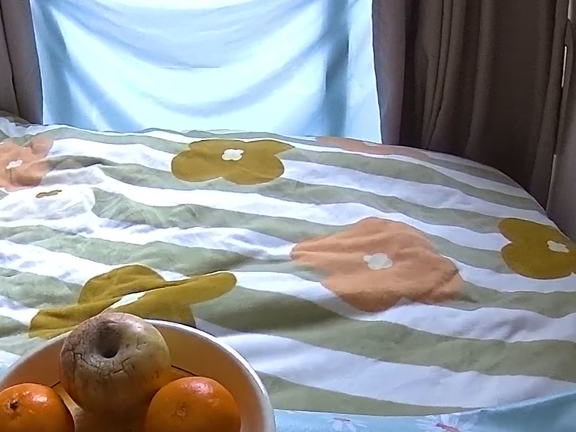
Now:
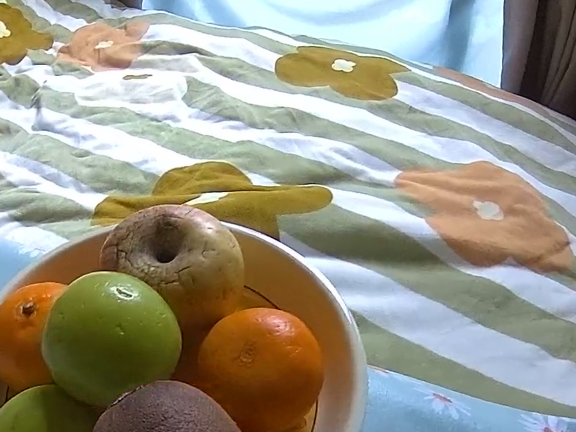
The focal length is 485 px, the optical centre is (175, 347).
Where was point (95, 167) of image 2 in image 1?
[23, 284]
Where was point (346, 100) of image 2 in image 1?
[238, 188]
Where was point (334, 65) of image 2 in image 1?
[224, 155]
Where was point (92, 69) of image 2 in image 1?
[6, 189]
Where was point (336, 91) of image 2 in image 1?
[229, 180]
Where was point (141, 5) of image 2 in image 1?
[42, 120]
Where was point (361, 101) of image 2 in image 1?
[252, 186]
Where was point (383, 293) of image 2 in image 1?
[293, 354]
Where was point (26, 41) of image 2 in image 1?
out of view
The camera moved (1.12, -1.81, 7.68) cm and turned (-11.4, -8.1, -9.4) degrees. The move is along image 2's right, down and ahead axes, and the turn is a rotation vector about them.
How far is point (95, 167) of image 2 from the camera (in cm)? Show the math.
In image 1: (23, 284)
Lens distortion: too large to triangulate
Depth ≈ 72.3 cm
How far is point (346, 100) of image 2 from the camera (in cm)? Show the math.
In image 1: (238, 188)
Lens distortion: too large to triangulate
Depth ≈ 76.2 cm
